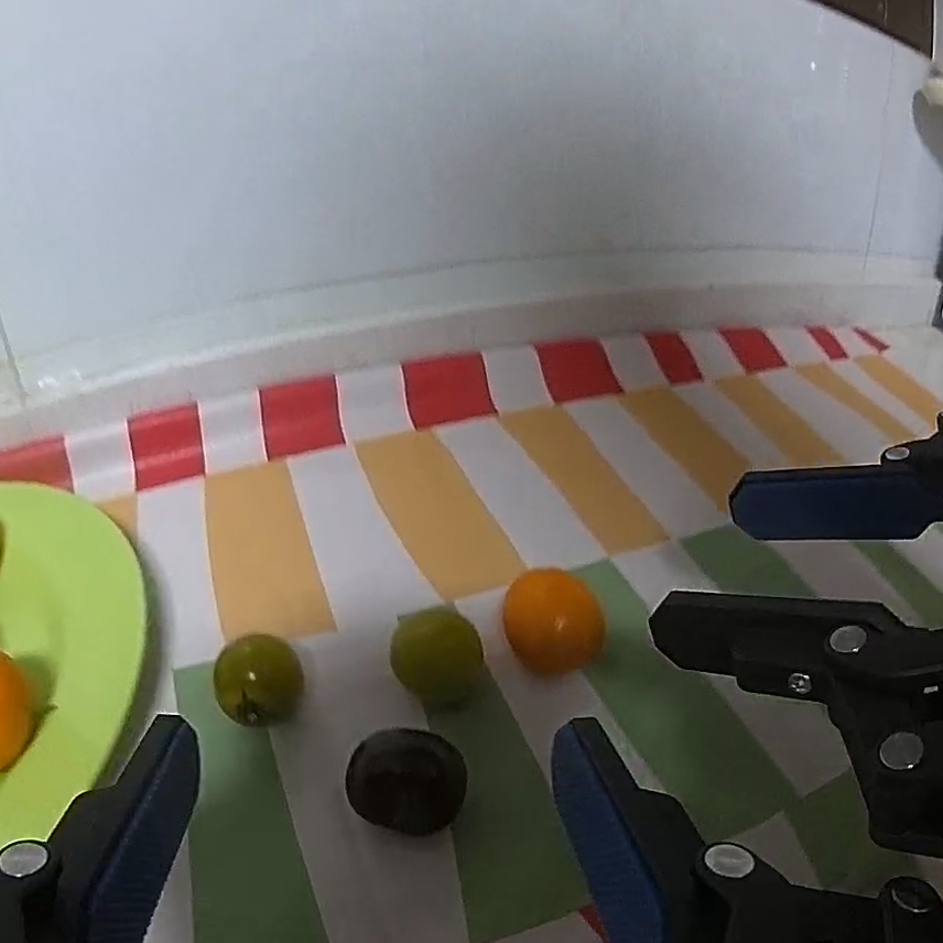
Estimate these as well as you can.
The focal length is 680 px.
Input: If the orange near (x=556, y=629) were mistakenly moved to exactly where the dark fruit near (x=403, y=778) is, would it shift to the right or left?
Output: left
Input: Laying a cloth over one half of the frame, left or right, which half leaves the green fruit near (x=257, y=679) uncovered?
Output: right
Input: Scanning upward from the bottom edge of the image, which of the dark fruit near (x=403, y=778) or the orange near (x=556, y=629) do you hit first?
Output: the dark fruit
